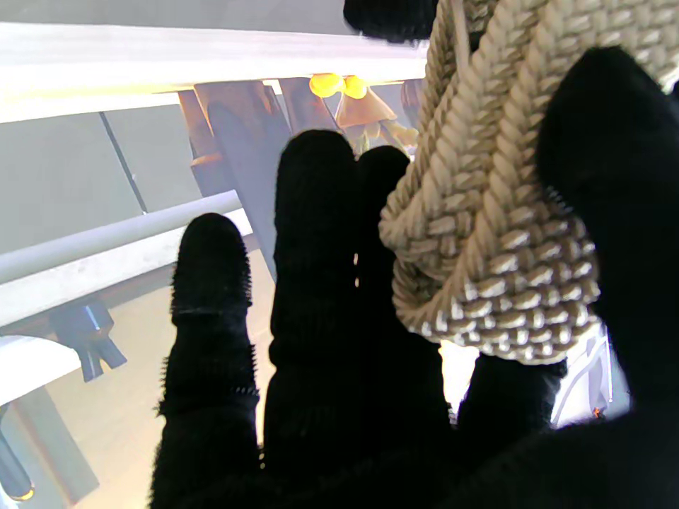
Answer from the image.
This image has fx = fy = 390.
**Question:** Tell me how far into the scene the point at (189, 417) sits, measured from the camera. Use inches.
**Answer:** 4.2 inches

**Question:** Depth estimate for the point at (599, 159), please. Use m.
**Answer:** 0.063 metres

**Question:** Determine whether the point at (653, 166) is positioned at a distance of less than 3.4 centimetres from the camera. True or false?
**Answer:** false

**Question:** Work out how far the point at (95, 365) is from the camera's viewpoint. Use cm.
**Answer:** 31.1 centimetres

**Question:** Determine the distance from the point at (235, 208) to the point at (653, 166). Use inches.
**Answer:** 14.4 inches

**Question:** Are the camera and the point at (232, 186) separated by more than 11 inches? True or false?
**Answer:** true

